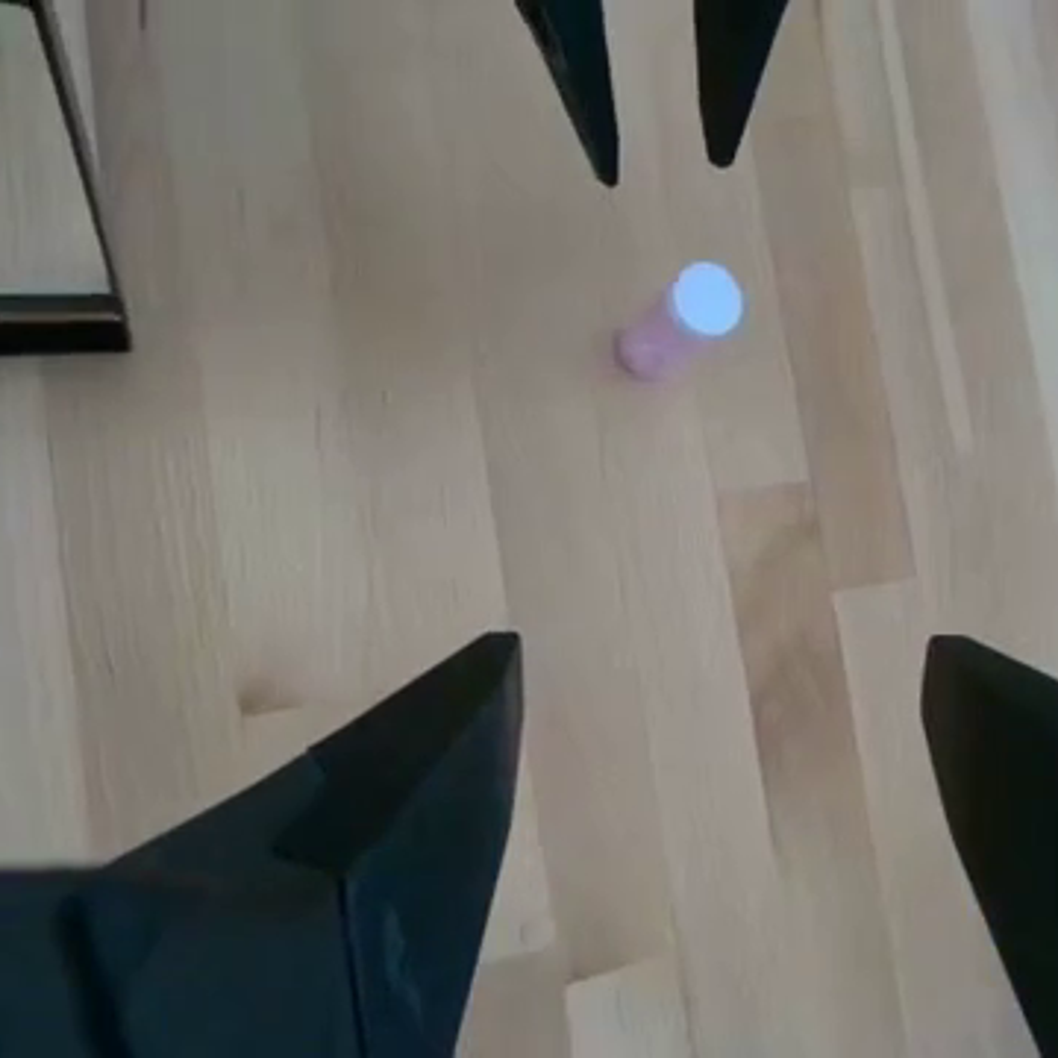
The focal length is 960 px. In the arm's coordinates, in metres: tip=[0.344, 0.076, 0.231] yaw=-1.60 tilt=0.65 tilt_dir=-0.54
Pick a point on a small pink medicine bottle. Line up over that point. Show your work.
Small pink medicine bottle: pixel (695, 318)
Going straight down, the gripper lands at: (414, 701)
Error right in the image: about 0.081 m
Error up in the image: about 0.131 m
Image right, in the arm's axes = (cos(yaw), sin(yaw)) = (cos(-1.60), sin(-1.60)) = (-0.029, -1.000)
Image up, in the arm's axes = (-sin(yaw), cos(yaw)) = (1.000, -0.029)
Move = error right * image right + error up * image up = 0.081 * (-0.029, -1.000) + 0.131 * (1.000, -0.029) = (0.129, -0.085) m
Goal = tip + move = (0.344, 0.076) + (0.129, -0.085) = (0.473, -0.009) m
Distance to move = sqrt(0.129^2 + (-0.085)^2) = 0.154 m
Lined up already (within 0.02 m)? 0.154 >= 0.02, so no
